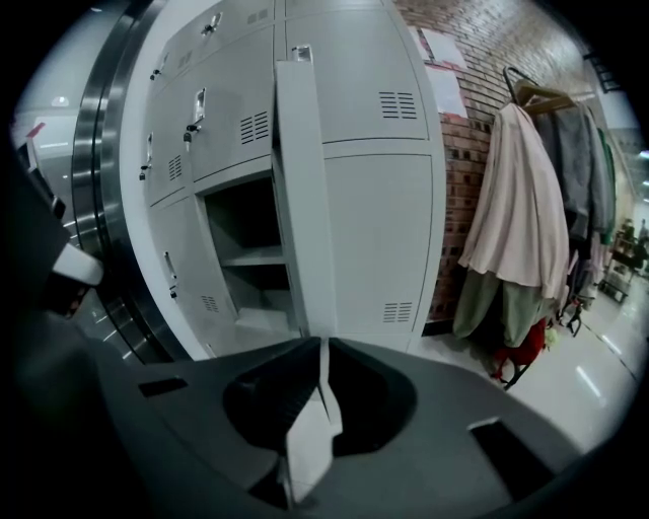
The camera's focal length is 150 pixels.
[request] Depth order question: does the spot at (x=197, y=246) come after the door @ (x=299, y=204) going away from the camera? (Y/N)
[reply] Y
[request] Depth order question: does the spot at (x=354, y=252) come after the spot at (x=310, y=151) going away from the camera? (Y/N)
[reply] Y
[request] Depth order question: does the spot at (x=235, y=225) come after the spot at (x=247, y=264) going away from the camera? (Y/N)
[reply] Y
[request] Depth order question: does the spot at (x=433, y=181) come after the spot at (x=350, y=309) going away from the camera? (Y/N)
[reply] N
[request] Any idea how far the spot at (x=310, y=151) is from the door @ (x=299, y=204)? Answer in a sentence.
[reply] A straight line from the spot at (x=310, y=151) to the door @ (x=299, y=204) would be 1.2 inches long.
